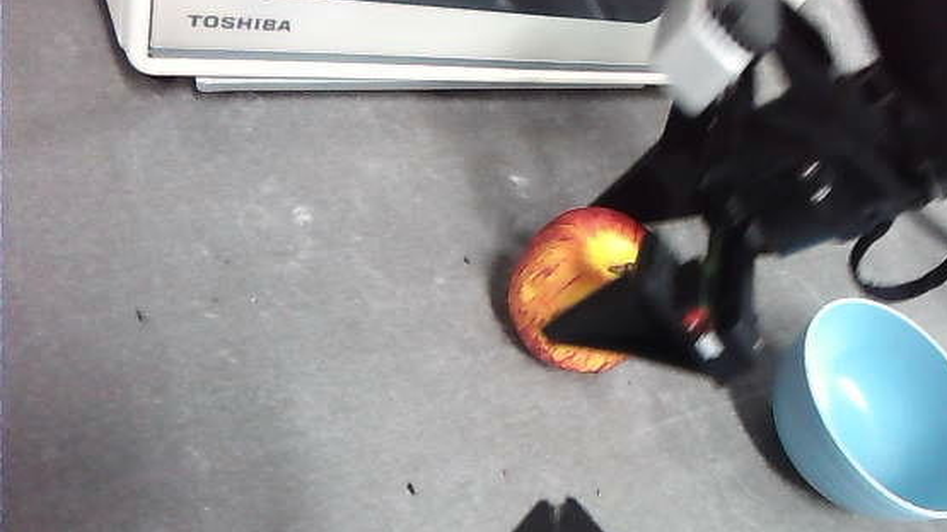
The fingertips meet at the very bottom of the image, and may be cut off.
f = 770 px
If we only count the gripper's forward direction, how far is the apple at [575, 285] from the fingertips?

0.219 m

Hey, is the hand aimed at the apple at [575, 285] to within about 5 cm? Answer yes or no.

Yes

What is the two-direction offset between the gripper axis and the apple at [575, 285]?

Right: 0.006 m, down: 0.028 m

